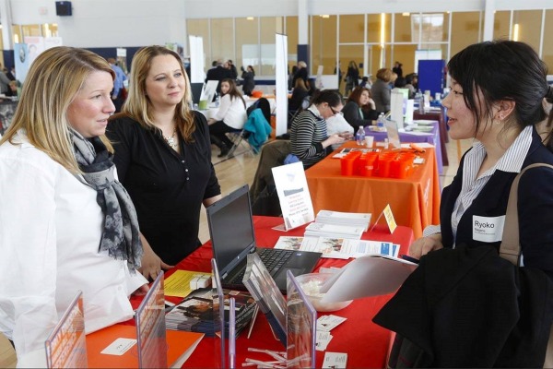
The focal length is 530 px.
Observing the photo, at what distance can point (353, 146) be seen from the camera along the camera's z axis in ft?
15.1

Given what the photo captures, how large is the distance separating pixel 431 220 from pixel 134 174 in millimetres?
2657

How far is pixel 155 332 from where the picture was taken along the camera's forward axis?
3.33ft

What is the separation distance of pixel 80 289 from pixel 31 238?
21cm

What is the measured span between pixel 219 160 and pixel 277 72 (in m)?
1.98

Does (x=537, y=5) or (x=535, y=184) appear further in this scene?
(x=537, y=5)

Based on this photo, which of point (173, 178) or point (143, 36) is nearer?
point (173, 178)

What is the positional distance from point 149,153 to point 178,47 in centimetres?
1270

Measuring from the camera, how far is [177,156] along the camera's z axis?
2.13 meters

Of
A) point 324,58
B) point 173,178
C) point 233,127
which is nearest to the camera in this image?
point 173,178

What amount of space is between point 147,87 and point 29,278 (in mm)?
1109

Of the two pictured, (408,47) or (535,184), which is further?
(408,47)

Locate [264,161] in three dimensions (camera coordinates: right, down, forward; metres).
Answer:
(-0.09, -0.17, 3.88)

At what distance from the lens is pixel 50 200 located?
1.25m

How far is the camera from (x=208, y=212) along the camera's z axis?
4.87 ft

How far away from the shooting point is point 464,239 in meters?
1.29

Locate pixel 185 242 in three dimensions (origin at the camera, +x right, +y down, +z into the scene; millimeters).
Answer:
(-388, 246, 2248)

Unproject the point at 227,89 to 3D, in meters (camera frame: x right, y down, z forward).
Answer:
(-0.78, -1.51, 8.30)

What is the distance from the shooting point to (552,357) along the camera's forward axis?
1.09 m

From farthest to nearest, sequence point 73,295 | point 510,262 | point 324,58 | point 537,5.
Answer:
1. point 324,58
2. point 537,5
3. point 73,295
4. point 510,262

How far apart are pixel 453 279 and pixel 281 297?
411 mm

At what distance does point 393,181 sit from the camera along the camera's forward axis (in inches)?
129

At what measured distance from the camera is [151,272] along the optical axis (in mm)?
1872
